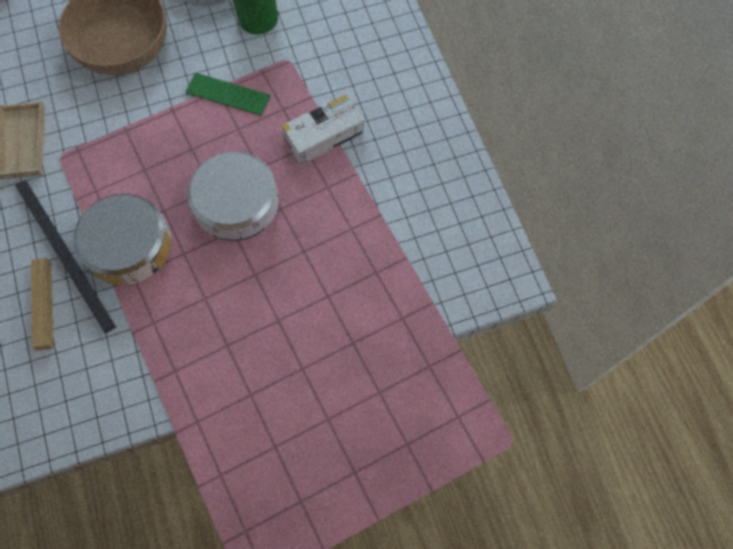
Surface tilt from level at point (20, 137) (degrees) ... 0
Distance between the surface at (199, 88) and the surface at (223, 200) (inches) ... 6.2
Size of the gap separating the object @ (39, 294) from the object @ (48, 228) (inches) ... 0.3
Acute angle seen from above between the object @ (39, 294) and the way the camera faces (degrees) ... 10
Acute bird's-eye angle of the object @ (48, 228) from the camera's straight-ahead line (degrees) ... 36
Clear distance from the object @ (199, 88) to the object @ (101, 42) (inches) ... 1.8
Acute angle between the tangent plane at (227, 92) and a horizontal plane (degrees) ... 0
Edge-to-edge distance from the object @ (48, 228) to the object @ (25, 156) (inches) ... 0.3
